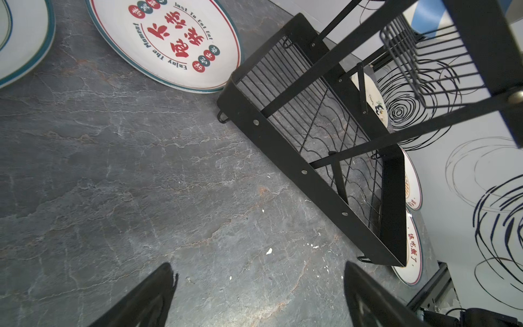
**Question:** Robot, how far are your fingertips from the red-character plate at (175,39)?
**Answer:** 12.1 in

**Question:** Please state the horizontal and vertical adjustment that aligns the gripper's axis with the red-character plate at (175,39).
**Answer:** 4.7 in to the left and 4.8 in up

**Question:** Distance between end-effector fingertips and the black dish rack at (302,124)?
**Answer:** 12.0 in

